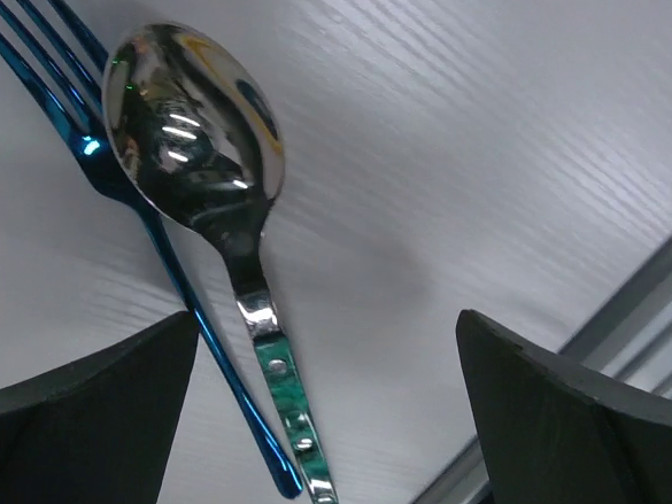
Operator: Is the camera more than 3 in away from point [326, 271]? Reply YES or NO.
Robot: YES
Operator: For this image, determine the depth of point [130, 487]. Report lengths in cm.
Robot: around 10.1 cm
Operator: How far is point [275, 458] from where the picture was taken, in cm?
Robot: around 19.6 cm
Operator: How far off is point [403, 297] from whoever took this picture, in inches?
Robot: around 6.7 in
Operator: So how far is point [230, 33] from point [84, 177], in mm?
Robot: around 58 mm
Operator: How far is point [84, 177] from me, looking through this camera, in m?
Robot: around 0.130 m
